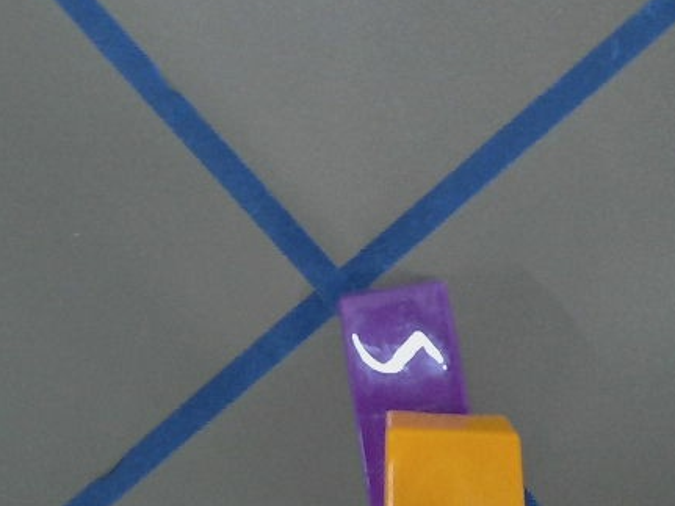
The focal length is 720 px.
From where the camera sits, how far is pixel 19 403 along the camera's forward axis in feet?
0.921

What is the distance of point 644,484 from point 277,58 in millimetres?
203

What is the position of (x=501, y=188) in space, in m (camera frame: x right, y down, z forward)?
(0.058, -0.023, 0.260)

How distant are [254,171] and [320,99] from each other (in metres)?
0.036

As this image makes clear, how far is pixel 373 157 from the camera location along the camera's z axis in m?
0.266

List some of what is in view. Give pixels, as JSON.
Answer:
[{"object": "purple brick", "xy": [401, 346]}]

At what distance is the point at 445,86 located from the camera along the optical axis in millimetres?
263

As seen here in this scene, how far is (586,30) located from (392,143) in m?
0.077

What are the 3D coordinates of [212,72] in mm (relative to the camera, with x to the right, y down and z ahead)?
(-47, -67, 272)

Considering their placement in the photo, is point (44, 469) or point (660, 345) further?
point (44, 469)

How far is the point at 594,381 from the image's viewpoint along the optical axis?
25.8 cm

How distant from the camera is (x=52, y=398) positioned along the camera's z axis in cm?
27.9

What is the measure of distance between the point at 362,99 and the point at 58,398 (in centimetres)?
16.4

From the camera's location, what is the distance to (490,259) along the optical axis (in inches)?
10.26

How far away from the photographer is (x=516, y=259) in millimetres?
260

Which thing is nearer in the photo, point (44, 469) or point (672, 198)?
point (672, 198)

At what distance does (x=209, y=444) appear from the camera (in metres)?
0.273
